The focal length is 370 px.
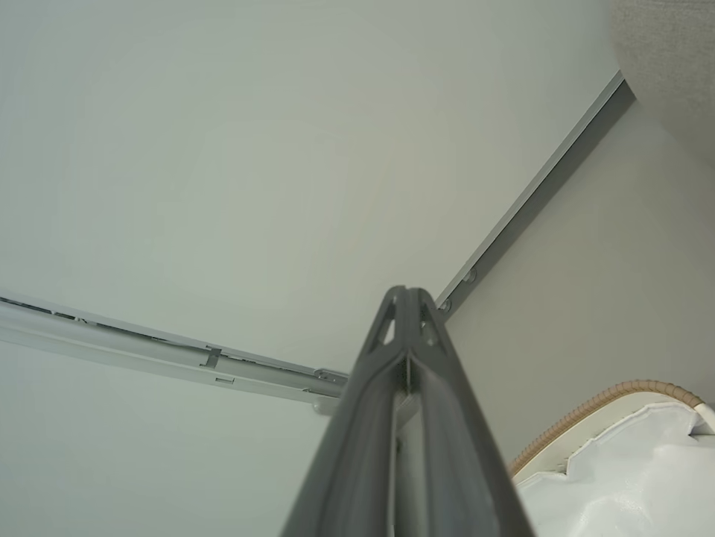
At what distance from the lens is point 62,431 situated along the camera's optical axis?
22.83 inches

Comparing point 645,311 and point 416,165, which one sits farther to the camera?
point 416,165

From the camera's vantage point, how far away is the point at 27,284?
0.699 meters

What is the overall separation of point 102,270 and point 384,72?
598mm

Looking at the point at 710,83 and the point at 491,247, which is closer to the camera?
the point at 710,83

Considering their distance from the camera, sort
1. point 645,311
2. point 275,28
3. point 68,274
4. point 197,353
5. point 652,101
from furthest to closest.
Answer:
point 197,353, point 68,274, point 275,28, point 645,311, point 652,101

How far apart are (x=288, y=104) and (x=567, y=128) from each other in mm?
446

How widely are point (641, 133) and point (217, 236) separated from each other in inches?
28.39

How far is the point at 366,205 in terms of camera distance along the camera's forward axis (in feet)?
2.097

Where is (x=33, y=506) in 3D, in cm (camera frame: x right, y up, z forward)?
(-46.5, -34.1, 53.8)

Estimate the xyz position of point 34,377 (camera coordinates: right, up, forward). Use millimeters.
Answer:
(-517, -174, 615)

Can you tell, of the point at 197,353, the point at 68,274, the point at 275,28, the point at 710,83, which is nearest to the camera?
the point at 710,83

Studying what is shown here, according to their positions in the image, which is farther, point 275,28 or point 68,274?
point 68,274

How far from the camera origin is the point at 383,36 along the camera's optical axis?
490mm

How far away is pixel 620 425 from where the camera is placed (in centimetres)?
33.3

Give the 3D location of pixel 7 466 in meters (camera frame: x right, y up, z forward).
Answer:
(-0.482, -0.273, 0.521)

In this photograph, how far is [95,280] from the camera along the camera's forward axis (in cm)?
70.5

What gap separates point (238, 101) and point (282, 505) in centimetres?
67.1

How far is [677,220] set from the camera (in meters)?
0.428

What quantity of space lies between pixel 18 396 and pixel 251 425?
1.172 feet

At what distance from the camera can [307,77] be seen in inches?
20.42

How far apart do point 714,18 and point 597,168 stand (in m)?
0.464

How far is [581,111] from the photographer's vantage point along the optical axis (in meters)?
0.545
